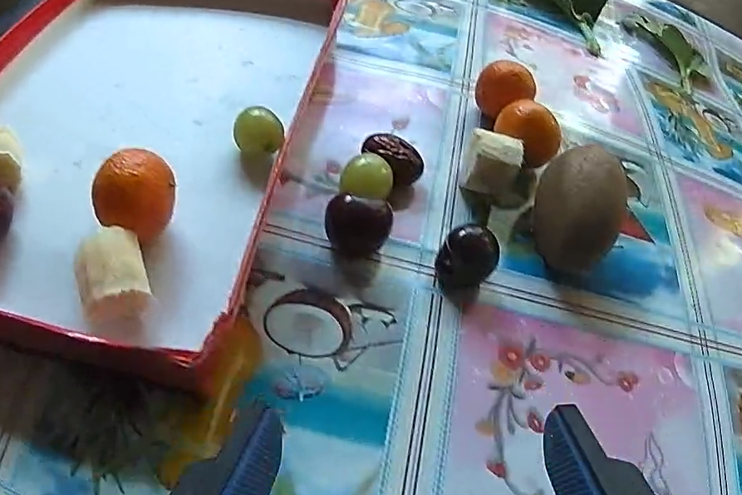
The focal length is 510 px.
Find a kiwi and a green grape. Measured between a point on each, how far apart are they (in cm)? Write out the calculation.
Kiwi: pixel (582, 187), depth ≈ 21.0 cm
Green grape: pixel (365, 175), depth ≈ 21.1 cm
Gap across the image ≈ 9.3 cm
Depth gap = 21.1 - 21.0 = 0.1 cm
Straight-line distance = sqrt(gap across the image^2 + depth gap^2) = sqrt(9.3^2 + 0.1^2) = 9.3 cm
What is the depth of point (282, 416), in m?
0.164
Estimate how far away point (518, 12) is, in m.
0.398
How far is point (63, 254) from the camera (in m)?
0.171
